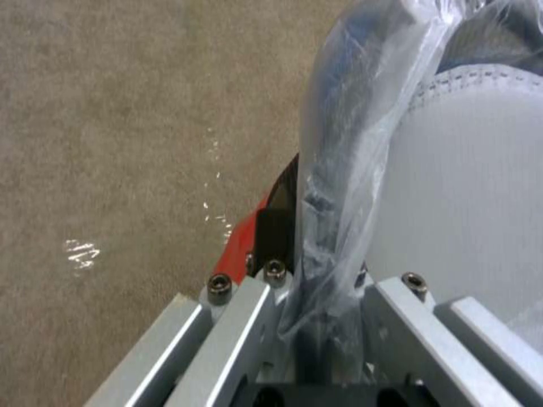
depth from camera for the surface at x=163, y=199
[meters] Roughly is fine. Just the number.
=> 0.44
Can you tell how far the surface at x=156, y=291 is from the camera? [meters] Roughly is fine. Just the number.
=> 0.39
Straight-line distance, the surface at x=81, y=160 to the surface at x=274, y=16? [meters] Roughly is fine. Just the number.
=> 0.52
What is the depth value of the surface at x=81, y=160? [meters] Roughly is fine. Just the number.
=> 0.43
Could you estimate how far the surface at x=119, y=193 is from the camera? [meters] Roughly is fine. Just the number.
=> 0.43
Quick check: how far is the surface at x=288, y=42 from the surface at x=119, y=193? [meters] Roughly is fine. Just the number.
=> 0.48
